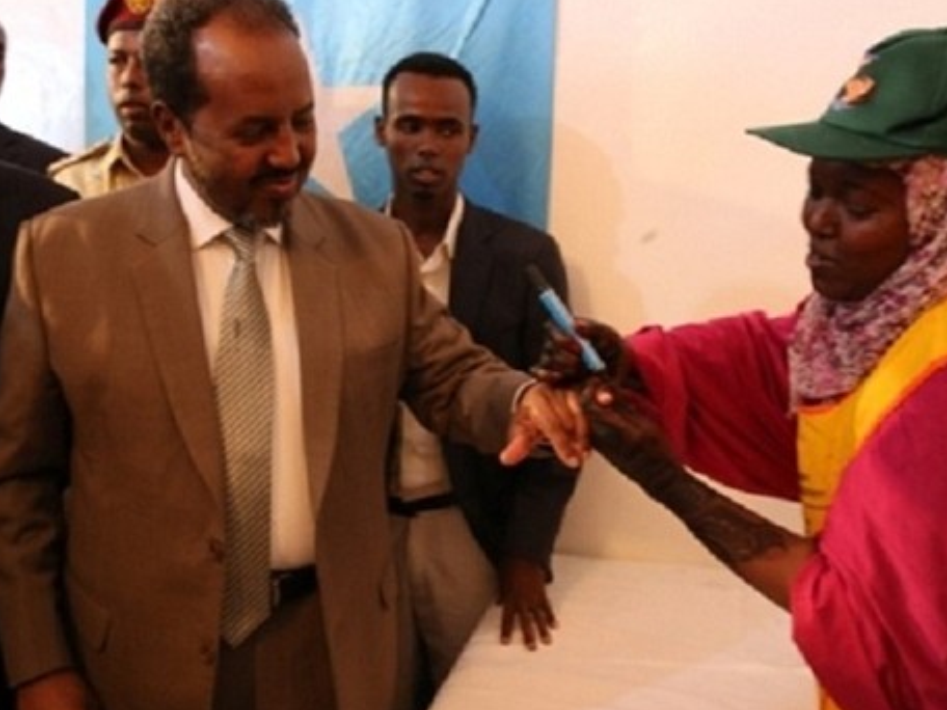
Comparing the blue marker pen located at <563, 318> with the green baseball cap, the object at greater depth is the blue marker pen.
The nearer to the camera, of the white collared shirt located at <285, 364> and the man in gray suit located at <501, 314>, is the white collared shirt.
